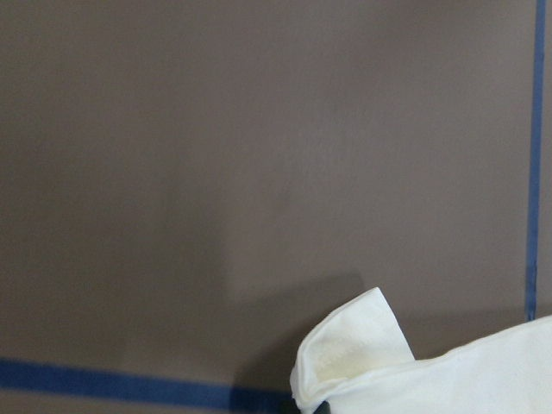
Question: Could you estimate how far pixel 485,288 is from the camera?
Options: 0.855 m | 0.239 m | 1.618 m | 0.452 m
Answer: 0.239 m

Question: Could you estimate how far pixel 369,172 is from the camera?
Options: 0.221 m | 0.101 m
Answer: 0.221 m

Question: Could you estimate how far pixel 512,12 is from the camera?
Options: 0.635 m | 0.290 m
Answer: 0.290 m

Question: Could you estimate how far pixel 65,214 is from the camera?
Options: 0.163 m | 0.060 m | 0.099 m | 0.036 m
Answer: 0.163 m

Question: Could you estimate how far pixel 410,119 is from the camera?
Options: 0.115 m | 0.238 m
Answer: 0.238 m

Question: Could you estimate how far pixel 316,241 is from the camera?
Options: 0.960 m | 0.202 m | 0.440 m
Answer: 0.202 m

